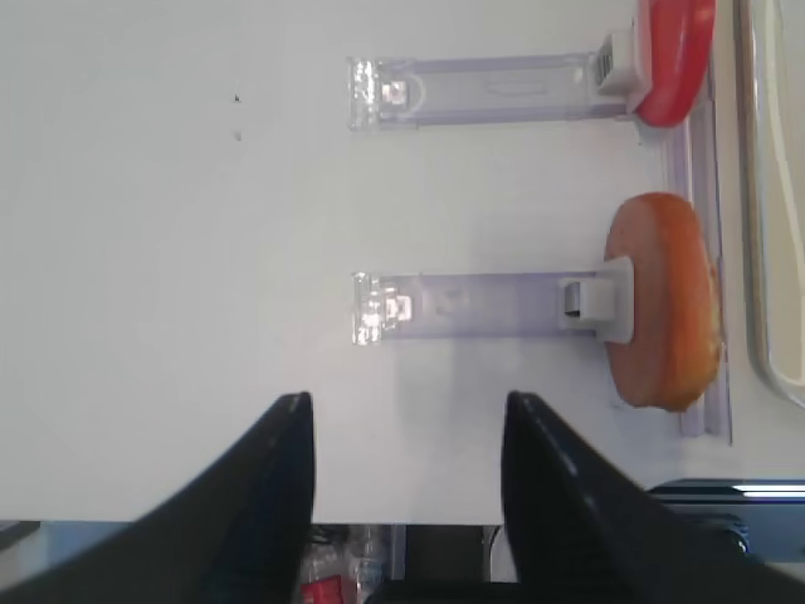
Where does the red tomato slice near (672, 57) sit laterally compared with the fingertips?
[A] 11.4 centimetres to the right [B] 11.4 centimetres to the left
Answer: [A] 11.4 centimetres to the right
Looking down the gripper's axis, how far ahead of the tips is the red tomato slice near (672, 57)?
[A] 17.5 centimetres [B] 4.2 centimetres [C] 8.5 centimetres [D] 2.0 centimetres
Answer: [A] 17.5 centimetres
In the wrist camera image, does the gripper need to move up or down to point straight at the red tomato slice near (672, 57)?
[A] down [B] up
Answer: [B] up
